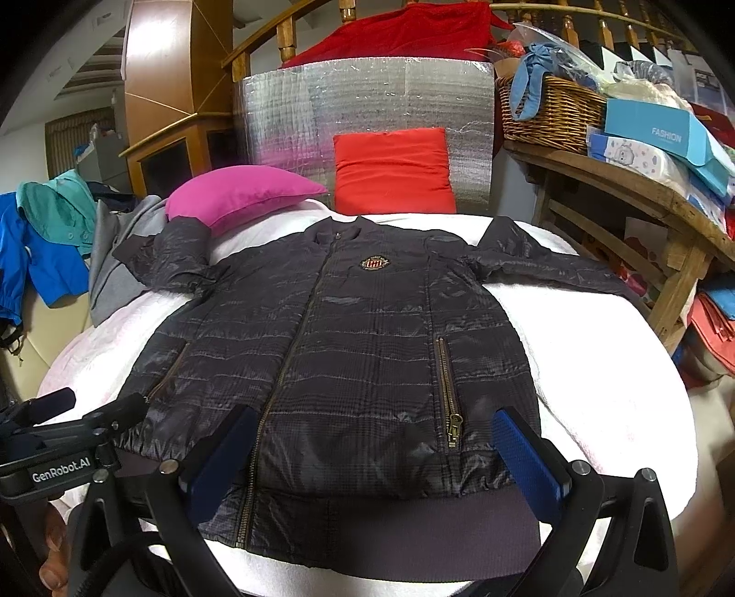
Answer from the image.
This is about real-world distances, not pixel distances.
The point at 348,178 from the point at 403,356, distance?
approx. 752 mm
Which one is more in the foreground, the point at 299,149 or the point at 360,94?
the point at 360,94
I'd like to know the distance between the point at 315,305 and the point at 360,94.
approx. 869 mm
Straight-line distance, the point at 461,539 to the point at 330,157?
approx. 1114 mm
